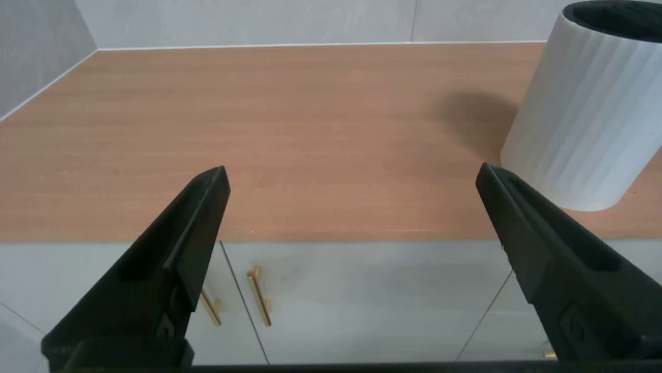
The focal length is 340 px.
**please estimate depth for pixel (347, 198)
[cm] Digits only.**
44

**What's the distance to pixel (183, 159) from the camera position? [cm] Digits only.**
51

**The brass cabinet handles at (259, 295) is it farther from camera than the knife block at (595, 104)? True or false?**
true

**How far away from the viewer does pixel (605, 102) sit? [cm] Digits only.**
33

